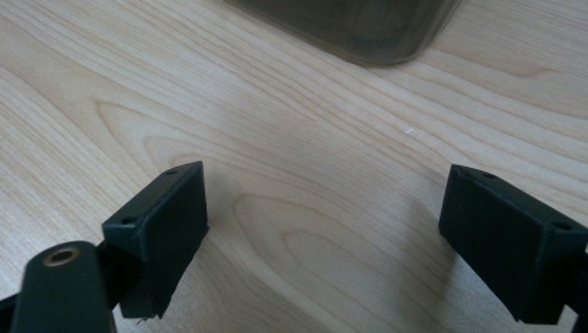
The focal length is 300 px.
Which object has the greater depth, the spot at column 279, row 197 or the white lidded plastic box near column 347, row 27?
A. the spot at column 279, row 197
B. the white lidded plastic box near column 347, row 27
B
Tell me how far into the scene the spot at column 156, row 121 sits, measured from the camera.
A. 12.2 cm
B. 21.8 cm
A
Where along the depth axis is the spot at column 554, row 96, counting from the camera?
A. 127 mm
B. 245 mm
A
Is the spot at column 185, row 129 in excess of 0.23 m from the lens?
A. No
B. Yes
A
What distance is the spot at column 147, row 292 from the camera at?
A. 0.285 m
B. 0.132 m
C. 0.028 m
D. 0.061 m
D
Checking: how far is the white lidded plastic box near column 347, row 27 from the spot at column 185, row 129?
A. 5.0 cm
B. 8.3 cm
B
